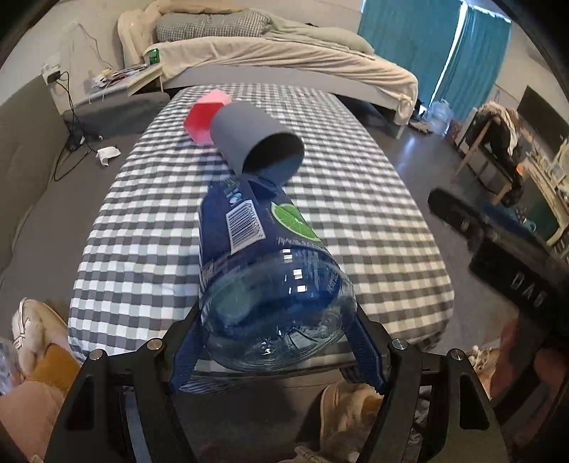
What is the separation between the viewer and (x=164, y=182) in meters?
0.222

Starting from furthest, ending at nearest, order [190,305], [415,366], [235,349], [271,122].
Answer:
[271,122] > [190,305] > [235,349] > [415,366]

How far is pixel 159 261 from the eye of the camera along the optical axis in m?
0.169

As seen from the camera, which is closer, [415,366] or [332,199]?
[415,366]

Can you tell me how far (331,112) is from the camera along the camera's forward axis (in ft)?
1.262

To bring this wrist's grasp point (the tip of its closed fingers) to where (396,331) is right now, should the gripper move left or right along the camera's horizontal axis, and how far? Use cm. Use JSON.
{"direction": "right", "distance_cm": 10.3}

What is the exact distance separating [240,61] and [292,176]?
4.510 feet

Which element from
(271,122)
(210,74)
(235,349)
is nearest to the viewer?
(235,349)

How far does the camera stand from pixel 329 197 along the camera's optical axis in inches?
9.23

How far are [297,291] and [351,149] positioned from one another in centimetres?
30.0

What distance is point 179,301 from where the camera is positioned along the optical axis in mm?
154

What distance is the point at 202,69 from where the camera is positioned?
1031mm

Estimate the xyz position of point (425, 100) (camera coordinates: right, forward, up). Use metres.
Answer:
(2.383, 2.331, 2.297)

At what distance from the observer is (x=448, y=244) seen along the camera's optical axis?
3.085ft

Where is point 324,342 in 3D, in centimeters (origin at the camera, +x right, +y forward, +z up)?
(2.3, 9.6, -4.8)

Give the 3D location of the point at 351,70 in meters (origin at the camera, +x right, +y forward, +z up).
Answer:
(0.501, 1.065, 1.166)

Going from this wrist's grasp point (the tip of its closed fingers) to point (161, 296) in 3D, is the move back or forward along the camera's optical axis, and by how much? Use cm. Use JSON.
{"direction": "forward", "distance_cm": 2.3}

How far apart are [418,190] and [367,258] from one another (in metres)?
1.313

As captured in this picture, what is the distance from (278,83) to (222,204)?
1.478 meters

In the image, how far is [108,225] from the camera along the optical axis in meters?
0.182

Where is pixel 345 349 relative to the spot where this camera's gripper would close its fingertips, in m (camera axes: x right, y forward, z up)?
(0.052, 0.017, -0.046)

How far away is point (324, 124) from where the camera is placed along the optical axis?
0.342 meters

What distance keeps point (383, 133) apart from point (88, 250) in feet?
6.535

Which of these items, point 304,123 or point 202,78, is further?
point 202,78

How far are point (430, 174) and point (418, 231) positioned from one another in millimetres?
1570

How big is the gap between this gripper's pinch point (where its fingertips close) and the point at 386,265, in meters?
0.124

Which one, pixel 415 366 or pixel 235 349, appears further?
pixel 235 349
